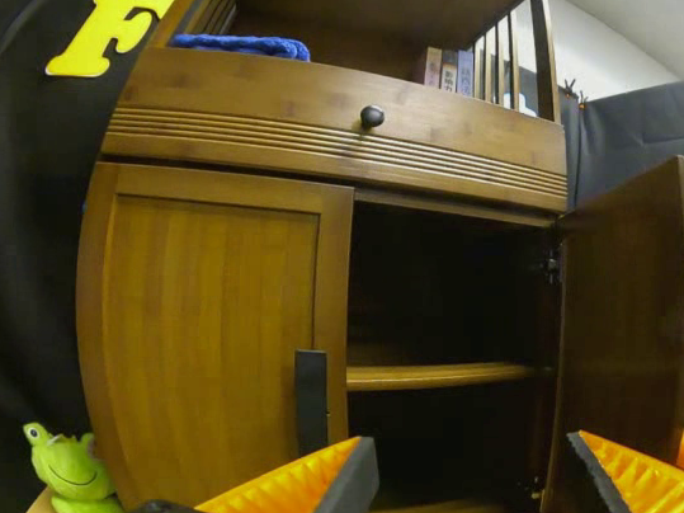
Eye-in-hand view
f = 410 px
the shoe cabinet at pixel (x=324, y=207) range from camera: 41.5cm
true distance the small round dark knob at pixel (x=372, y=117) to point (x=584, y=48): 214.6cm
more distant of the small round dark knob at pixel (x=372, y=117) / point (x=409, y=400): point (x=409, y=400)
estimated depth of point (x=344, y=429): 40.6cm
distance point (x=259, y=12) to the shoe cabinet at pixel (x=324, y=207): 73.9cm
